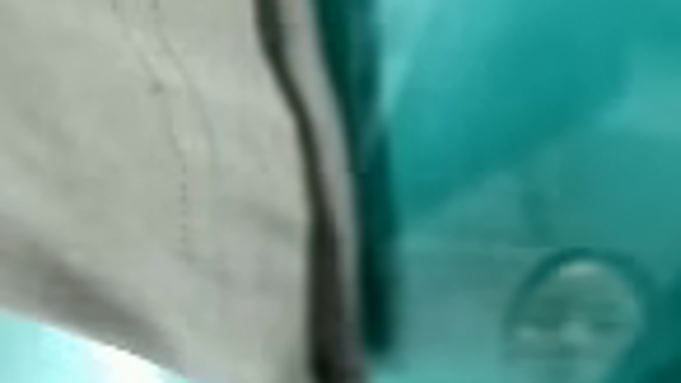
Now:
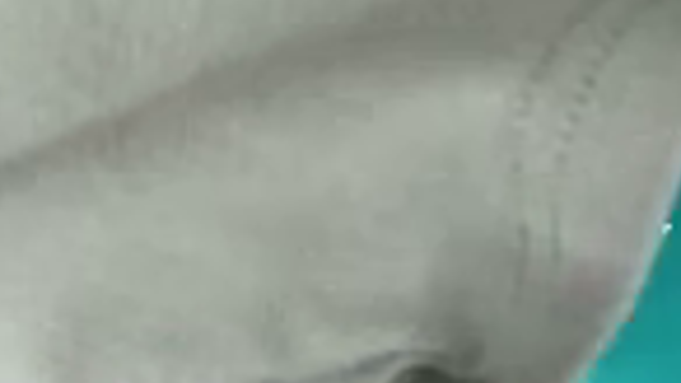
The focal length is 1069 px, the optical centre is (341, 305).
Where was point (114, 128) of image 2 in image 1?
out of view
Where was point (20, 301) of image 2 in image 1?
out of view
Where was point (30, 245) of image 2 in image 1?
out of view
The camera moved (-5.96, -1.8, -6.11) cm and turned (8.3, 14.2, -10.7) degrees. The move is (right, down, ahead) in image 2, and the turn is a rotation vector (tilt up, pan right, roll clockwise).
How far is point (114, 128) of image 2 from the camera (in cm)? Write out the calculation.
Match in image 1: out of view, so can't triangulate
Depth ~ 19.8 cm
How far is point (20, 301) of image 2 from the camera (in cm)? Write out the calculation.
Match in image 1: out of view, so can't triangulate
Depth ~ 21.7 cm
